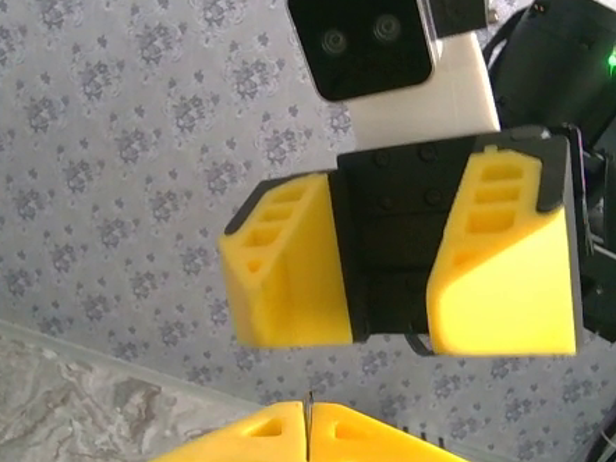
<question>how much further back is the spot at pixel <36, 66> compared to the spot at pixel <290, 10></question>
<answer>~0.457 meters</answer>
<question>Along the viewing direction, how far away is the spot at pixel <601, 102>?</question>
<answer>~0.232 meters</answer>
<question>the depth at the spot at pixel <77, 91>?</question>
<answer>~0.647 meters</answer>
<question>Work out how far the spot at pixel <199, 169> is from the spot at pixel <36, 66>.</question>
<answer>~0.224 meters</answer>
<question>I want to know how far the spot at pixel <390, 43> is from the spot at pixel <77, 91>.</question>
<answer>~0.571 meters</answer>
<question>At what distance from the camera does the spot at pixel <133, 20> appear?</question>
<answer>~0.607 meters</answer>
